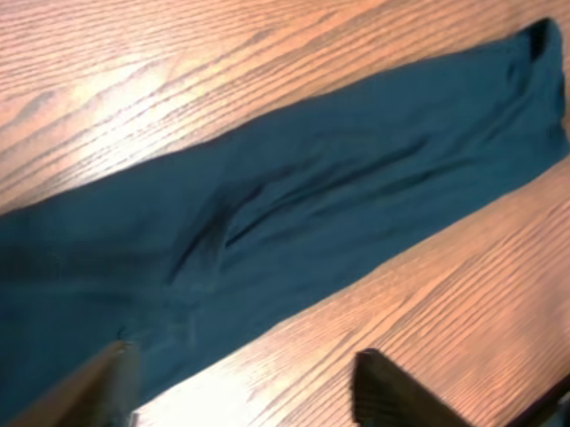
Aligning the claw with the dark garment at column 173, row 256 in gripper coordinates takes 0.058 meters left and 0.110 meters down.
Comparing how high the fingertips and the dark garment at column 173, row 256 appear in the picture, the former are lower.
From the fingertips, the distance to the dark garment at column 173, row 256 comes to 0.251 meters.
